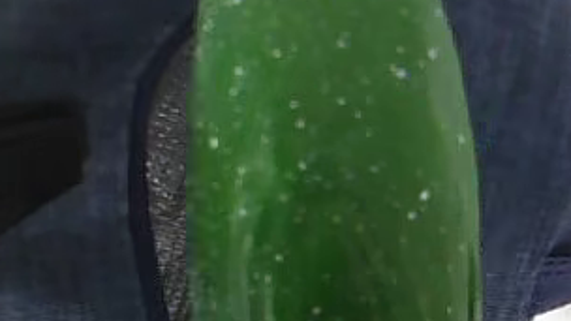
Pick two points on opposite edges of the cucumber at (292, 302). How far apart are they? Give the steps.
True size ≈ 3.7 cm
Opposite edges: (190, 305), (479, 297)
Size in the image = √((479 - 190)² + (305 - 297)²) = 289 px
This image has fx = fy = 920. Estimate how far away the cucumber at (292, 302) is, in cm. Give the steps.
Distance from the camera = focal length × true size / size in the image = 920 × 3.7 / 289 = 11.8 cm
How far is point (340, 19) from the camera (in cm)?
11.1
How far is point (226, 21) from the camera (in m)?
0.11
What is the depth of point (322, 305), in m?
0.11
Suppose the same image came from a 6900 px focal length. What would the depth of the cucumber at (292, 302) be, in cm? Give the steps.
Distance from the camera = focal length × true size / size in the image = 6900 × 3.7 / 289 = 88.3 cm
